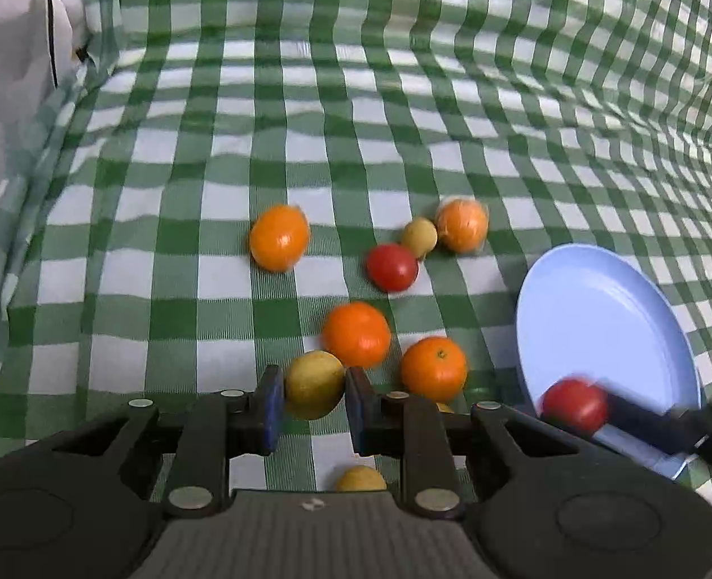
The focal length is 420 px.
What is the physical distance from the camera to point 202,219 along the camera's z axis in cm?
26.6

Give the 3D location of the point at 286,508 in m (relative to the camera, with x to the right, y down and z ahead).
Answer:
(-0.010, 0.034, 0.058)

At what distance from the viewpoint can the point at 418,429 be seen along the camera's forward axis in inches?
3.42

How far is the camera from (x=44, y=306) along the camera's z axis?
0.671 ft

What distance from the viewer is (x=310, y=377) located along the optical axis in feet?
0.471

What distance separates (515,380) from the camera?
10.33 inches

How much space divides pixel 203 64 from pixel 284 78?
88mm

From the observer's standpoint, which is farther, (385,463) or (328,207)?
(328,207)

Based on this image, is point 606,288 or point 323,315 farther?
point 606,288

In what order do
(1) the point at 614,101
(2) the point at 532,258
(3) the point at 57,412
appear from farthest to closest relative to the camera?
(1) the point at 614,101, (2) the point at 532,258, (3) the point at 57,412

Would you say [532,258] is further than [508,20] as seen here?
No

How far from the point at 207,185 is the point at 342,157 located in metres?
0.111

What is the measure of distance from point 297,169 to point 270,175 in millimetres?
22

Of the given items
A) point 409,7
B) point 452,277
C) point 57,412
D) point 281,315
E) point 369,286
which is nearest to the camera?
point 57,412

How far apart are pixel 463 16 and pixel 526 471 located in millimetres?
526

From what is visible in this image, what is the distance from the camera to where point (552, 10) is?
427mm

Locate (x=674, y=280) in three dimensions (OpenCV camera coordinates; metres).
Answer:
(0.355, -0.006, 0.366)

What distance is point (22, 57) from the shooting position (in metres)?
0.216

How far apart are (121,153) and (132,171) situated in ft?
0.077

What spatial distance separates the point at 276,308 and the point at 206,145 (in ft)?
0.488

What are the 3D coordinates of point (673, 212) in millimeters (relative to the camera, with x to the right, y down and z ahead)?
(419, -94, 425)

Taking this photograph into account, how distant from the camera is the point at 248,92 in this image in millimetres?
352

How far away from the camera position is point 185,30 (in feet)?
1.220
